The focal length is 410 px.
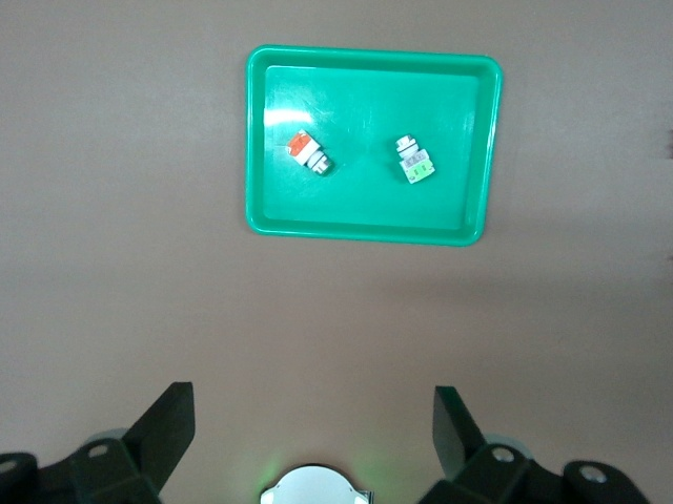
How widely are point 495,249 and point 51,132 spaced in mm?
669

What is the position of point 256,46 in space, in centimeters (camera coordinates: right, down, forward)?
(-11.3, -28.4, 54.8)

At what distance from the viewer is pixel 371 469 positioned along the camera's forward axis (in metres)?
0.701

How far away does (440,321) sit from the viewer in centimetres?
63.4

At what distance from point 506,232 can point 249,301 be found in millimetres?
401

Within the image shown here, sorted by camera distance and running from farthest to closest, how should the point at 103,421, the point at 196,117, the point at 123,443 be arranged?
the point at 103,421, the point at 196,117, the point at 123,443

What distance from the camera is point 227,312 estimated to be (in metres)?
0.639

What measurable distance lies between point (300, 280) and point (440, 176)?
25.7 centimetres

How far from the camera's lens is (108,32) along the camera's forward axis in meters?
0.548

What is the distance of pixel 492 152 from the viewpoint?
1.808ft

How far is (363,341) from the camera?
0.645 m

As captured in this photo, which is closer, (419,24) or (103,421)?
(419,24)

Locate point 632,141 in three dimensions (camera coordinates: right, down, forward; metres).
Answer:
(0.409, -0.161, 0.565)

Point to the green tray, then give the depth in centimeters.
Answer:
[368,226], 59.8 centimeters

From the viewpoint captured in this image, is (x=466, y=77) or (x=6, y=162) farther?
(x=6, y=162)

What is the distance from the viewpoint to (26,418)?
692 millimetres

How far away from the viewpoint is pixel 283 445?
694 mm

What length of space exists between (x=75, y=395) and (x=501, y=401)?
71.0 cm
